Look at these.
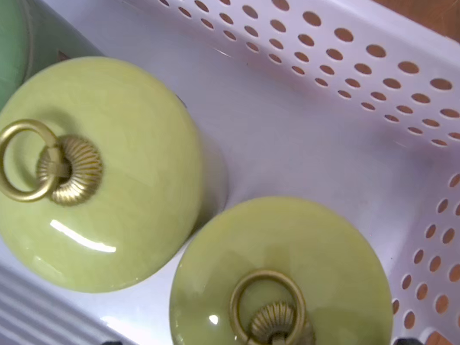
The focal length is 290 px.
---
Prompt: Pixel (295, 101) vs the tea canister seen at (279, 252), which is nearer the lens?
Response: the tea canister seen at (279, 252)

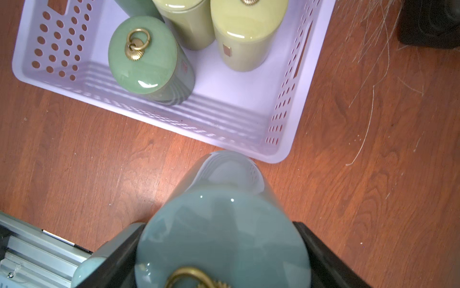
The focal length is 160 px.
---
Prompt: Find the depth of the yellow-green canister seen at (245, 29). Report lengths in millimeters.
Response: 163 millimeters

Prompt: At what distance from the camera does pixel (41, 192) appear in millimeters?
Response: 278 millimeters

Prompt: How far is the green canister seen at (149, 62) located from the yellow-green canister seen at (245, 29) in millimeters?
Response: 103 millimeters

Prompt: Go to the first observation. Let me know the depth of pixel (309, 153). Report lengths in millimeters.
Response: 180 millimeters

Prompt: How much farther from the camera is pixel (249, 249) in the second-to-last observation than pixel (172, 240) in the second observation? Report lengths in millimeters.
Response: 38 millimeters

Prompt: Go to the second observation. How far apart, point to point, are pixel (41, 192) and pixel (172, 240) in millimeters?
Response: 370 millimeters

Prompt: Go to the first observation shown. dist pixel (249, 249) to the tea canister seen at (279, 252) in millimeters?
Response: 10 millimeters

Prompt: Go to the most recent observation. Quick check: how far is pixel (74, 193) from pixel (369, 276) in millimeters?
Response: 485 millimeters

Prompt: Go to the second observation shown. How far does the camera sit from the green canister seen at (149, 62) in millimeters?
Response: 168 millimeters

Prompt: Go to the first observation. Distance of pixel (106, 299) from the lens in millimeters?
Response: 194 millimeters

